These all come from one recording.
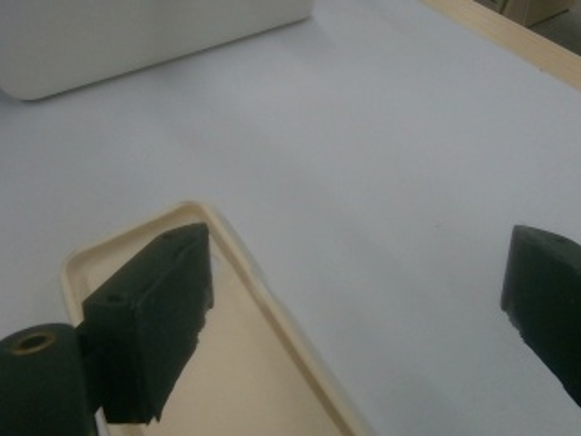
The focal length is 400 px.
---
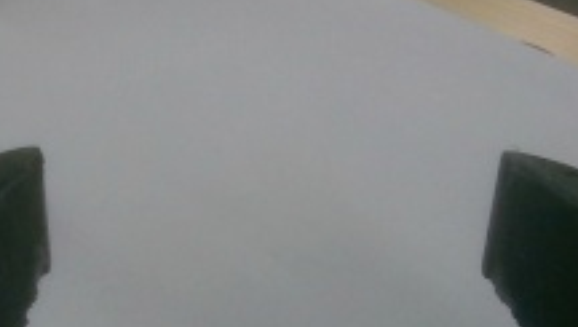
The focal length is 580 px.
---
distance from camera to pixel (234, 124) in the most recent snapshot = 298 millimeters
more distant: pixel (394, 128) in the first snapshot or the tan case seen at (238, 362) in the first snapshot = pixel (394, 128) in the first snapshot
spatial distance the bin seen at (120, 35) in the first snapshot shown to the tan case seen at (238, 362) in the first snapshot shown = 246 millimeters
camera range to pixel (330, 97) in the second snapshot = 322 millimeters
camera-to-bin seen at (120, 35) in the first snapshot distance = 293 millimeters
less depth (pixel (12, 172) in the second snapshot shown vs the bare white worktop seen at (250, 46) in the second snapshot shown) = pixel (12, 172) in the second snapshot shown
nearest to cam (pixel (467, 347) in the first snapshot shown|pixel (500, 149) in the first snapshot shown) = pixel (467, 347) in the first snapshot shown
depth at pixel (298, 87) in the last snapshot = 325 millimeters
